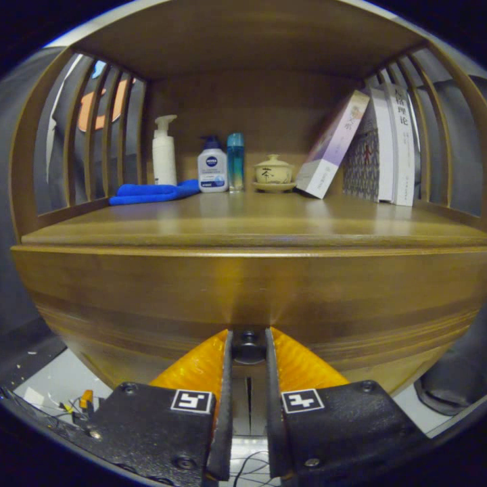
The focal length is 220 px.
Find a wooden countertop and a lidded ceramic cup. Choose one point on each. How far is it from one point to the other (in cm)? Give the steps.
Wooden countertop: at (257, 220), depth: about 17.5 cm
Lidded ceramic cup: at (274, 170), depth: about 37.1 cm
Difference in the image plane: about 13.7 cm
Depth difference = 37.1 - 17.5 = 19.6 cm
Total distance = sqrt(difference in the image plane^2 + depth difference^2) = sqrt(13.7^2 + 19.6^2) = 23.9 cm
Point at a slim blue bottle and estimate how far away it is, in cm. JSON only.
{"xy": [235, 161], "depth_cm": 41.4}
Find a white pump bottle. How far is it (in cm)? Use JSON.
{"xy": [164, 152], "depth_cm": 36.3}
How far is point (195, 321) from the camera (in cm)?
14.4
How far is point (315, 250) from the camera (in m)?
0.127
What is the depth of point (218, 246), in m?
0.134
